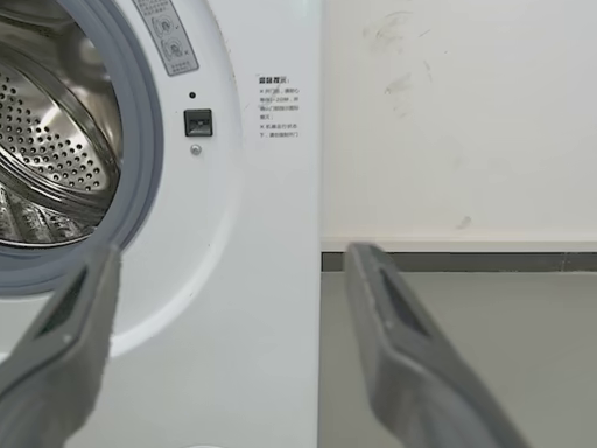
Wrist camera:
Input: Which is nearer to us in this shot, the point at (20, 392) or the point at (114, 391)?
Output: The point at (20, 392).
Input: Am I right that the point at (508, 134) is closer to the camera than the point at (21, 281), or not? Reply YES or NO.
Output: NO.
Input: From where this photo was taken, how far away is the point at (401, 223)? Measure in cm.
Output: 114.1 cm.
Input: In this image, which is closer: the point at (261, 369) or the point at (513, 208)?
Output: The point at (261, 369).
